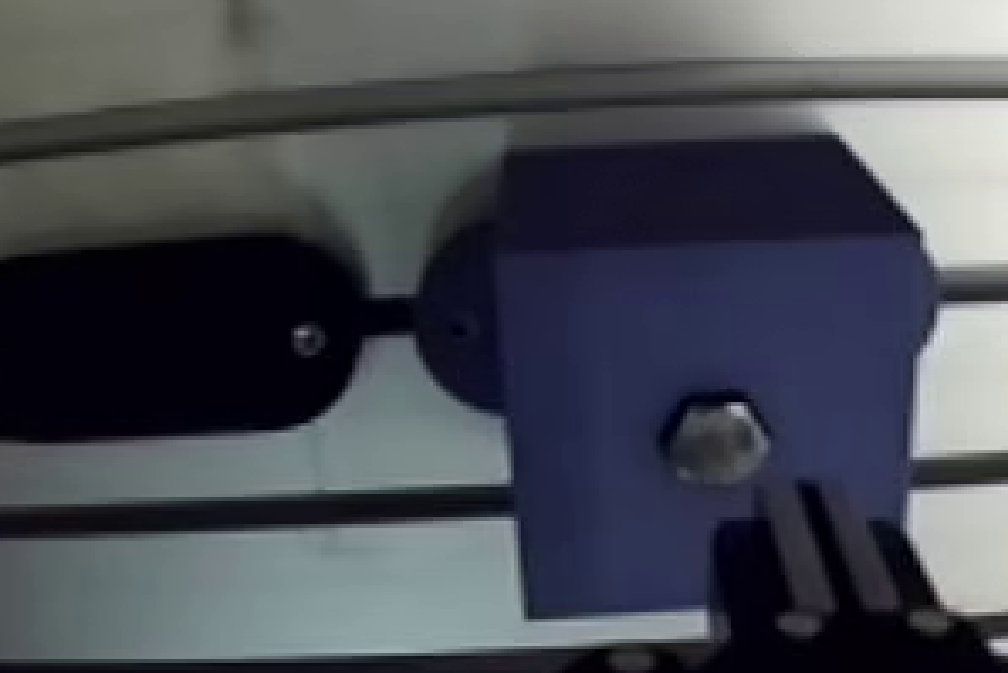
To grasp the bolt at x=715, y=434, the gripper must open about 2.0 centimeters.
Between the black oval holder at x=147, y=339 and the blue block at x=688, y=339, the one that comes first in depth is the blue block.
